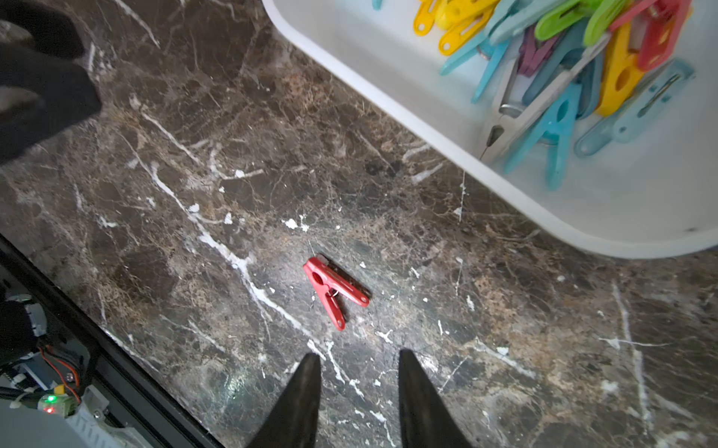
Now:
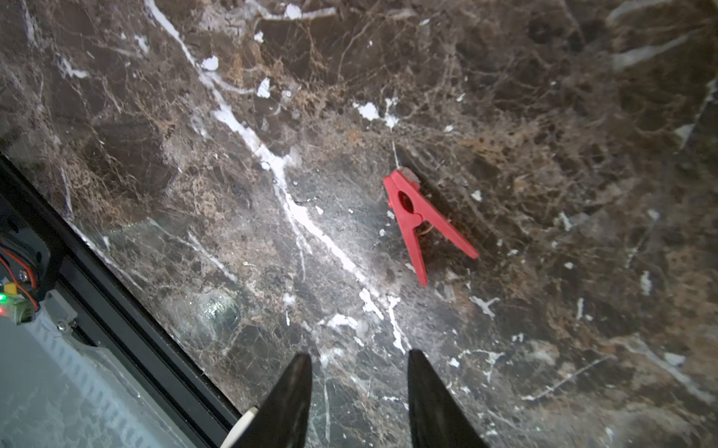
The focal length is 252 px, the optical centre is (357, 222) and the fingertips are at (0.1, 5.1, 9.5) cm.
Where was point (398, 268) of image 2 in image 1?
[328, 321]
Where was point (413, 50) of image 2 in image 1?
[309, 187]
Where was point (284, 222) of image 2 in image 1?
[251, 302]
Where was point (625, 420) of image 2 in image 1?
[492, 402]
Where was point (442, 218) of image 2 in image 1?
[345, 283]
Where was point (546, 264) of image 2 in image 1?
[412, 301]
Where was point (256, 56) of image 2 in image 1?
[221, 200]
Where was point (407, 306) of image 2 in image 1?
[339, 347]
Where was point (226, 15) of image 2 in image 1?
[201, 180]
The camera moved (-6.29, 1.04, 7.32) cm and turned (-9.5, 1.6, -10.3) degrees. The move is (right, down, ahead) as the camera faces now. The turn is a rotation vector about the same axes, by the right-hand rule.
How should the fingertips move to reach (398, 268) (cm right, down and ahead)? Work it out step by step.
Same point in image 1: (328, 321)
Lens distortion: small
Corrected for the turn = (328, 321) rotated by (9.5, -1.6, 10.3) degrees = (310, 269)
Shift in x = 310 - 398 = -88 px
Pixels from centre = 310 - 357 = -47 px
Depth = (focal length · move right - pixels from centre · move ahead) / shift = (252 · (-6.29) - (-47) · 7.32) / (-88) = (-1585.08 - (-344.04)) / (-88) = -1241.04 / (-88) = 14.1 cm
Right of the camera ≈ 2.3 cm
Down from the camera ≈ 2.4 cm
Offset = (right, down, depth) - fingertips = (2.3, 2.4, 14.1) - (0.1, 5.1, 9.5) = (2.2, -2.7, 4.6) cm
Would closing now pinch that exact spot? no
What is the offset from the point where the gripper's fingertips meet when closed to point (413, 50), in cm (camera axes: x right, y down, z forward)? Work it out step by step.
Same point in image 1: (309, 187)
Lens distortion: small
Corrected for the turn = (309, 187) rotated by (9.5, -1.6, 10.3) degrees = (311, 134)
Shift in x = 311 - 413 = -102 px
Pixels from centre = 311 - 357 = -46 px
Depth = (focal length · move right - pixels from centre · move ahead) / shift = (252 · (-6.29) - (-46) · 7.32) / (-102) = (-1585.08 - (-336.72)) / (-102) = -1248.36 / (-102) = 12.2 cm
Right of the camera ≈ 2.7 cm
Down from the camera ≈ -7.7 cm
Offset = (right, down, depth) - fingertips = (2.7, -7.7, 12.2) - (0.1, 5.1, 9.5) = (2.6, -12.8, 2.7) cm
Would closing now pinch that exact spot? no
